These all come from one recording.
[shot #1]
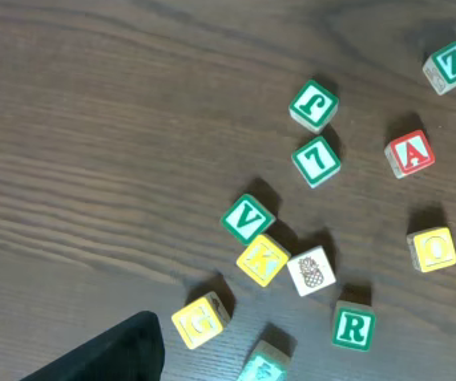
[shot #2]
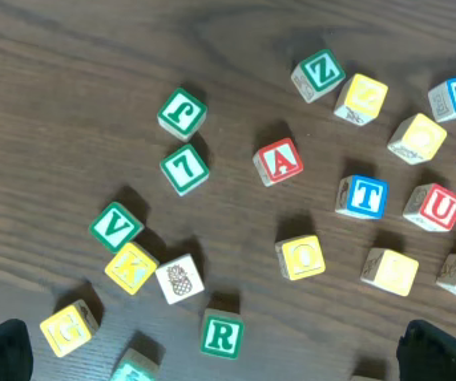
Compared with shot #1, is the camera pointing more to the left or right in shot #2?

right

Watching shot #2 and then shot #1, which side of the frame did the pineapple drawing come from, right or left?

left

